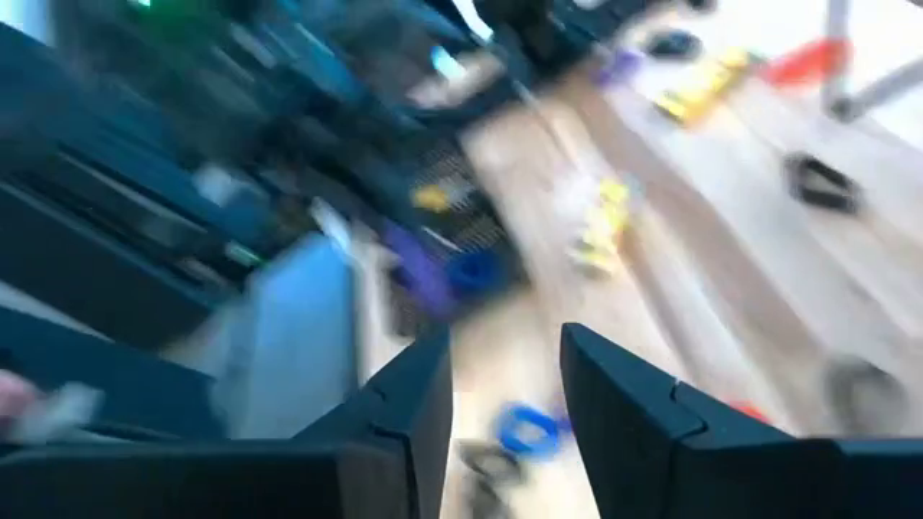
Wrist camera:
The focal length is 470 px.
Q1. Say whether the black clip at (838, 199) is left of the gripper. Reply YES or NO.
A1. NO

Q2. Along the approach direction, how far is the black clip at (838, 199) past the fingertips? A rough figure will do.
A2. Approximately 25 centimeters.

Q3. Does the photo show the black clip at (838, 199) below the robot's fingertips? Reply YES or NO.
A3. NO.

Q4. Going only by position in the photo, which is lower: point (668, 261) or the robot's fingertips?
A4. The robot's fingertips.

